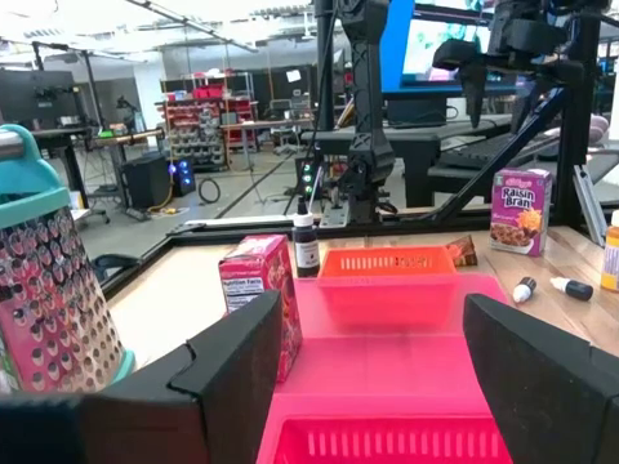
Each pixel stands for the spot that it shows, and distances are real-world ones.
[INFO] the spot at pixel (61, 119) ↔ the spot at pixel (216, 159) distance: 143 cm
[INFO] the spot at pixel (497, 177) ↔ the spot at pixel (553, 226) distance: 17 cm
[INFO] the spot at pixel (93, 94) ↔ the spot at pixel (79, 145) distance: 52 cm
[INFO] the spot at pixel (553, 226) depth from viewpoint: 73 cm
